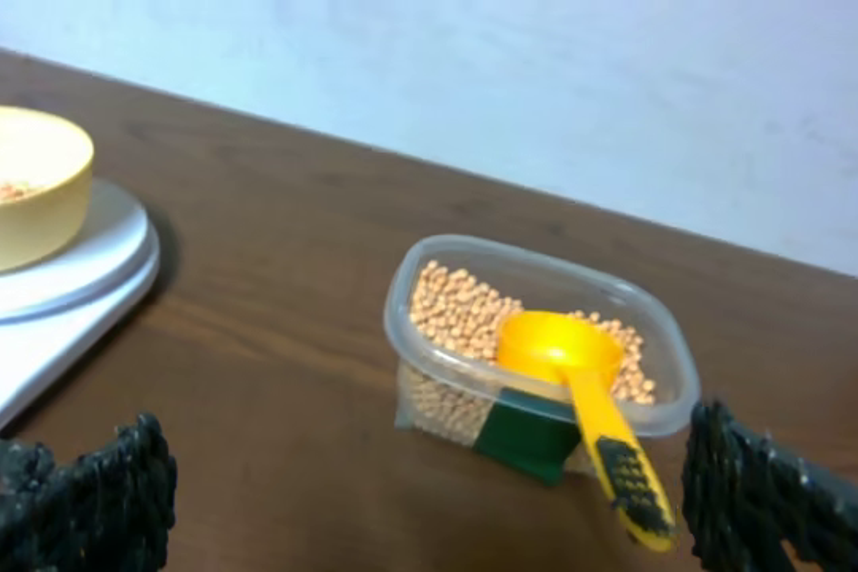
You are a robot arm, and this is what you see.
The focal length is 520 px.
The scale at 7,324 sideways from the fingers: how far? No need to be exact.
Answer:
21 centimeters to the left
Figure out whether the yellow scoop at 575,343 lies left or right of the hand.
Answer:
Right
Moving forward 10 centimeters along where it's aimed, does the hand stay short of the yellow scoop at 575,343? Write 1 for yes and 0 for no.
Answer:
1
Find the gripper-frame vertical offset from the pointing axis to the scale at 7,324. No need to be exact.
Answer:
5 centimeters down
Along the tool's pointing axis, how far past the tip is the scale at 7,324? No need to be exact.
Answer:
About 15 centimeters
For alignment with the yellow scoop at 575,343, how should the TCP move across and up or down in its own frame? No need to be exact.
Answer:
8 centimeters to the right / 7 centimeters down
